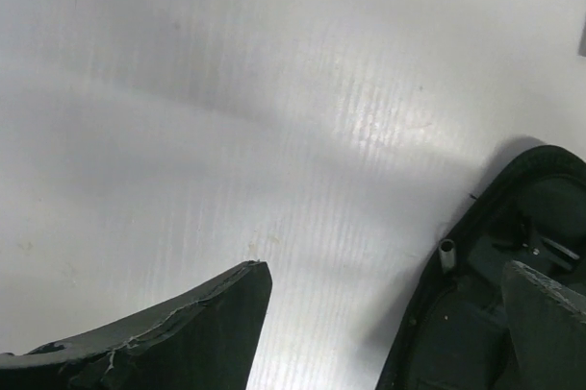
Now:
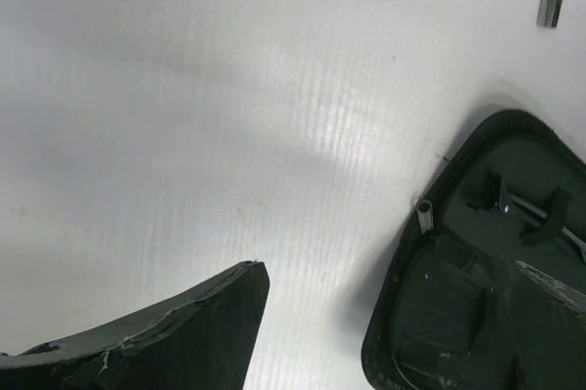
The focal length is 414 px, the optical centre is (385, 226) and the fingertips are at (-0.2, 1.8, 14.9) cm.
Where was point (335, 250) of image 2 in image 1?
[350, 288]
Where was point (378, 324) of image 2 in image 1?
[393, 369]
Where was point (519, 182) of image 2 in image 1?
[551, 222]
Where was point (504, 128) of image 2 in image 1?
[538, 165]
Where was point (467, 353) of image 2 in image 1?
out of view
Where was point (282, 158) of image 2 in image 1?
[298, 194]
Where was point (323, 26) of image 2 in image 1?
[346, 57]
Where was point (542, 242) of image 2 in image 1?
[572, 284]
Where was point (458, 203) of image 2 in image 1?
[484, 243]
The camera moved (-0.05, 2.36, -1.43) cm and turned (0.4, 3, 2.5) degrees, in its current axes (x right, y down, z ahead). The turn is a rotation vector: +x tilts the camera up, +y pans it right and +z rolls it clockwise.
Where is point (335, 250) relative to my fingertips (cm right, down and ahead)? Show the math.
Same point in image 1: (350, 288)
Lens distortion: small
With the camera's turn undone = (350, 288) rotated by (-0.4, -3, -2.5) degrees = (331, 293)
Parallax in y = 293 - 250 = 43 px
Pixels from centre = 293 - 226 = 67 px
Depth = (focal length * move down - pixels from centre * move ahead) / parallax = (414 * 2.36 - 67 * (-1.43)) / 43 = (977.04 - (-95.81)) / 43 = 1072.85 / 43 = 24.9 cm
Right of the camera = (x - centre x) * depth / focal length = (335 - 385) * 24.9 / 414 = -3.0 cm
Down from the camera = (y - centre y) * depth / focal length = (250 - 226) * 24.9 / 414 = 1.4 cm
Offset = (right, down, depth) - fingertips = (-3.0, 1.4, 24.9) - (-0.2, 1.8, 14.9) = (-2.8, -0.4, 10.0) cm
Would closing now pinch that exact spot? no
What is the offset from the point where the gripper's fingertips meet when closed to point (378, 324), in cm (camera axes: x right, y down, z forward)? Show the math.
Same point in image 1: (393, 369)
Lens distortion: small
With the camera's turn undone = (393, 369) rotated by (-0.4, -3, -2.5) degrees = (378, 372)
Parallax in y = 372 - 324 = 48 px
Pixels from centre = 372 - 226 = 146 px
Depth = (focal length * move down - pixels from centre * move ahead) / parallax = (414 * 2.36 - 146 * (-1.43)) / 48 = (977.04 - (-208.78)) / 48 = 1185.82 / 48 = 24.7 cm
Right of the camera = (x - centre x) * depth / focal length = (378 - 385) * 24.7 / 414 = -0.4 cm
Down from the camera = (y - centre y) * depth / focal length = (324 - 226) * 24.7 / 414 = 5.8 cm
Offset = (right, down, depth) - fingertips = (-0.4, 5.8, 24.7) - (-0.2, 1.8, 14.9) = (-0.2, 4.0, 9.8) cm
Would closing now pinch that exact spot? no
